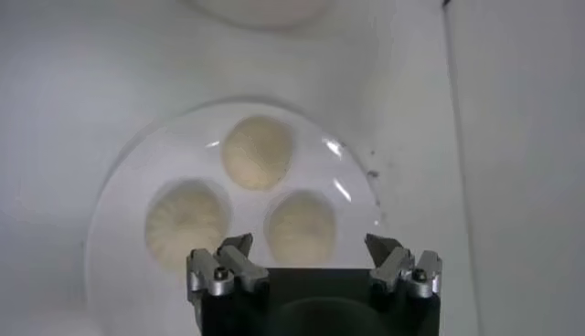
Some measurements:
Width of one of the buns greater than 0.2 m? no
How far back from the lens is the buns? 0.335 m
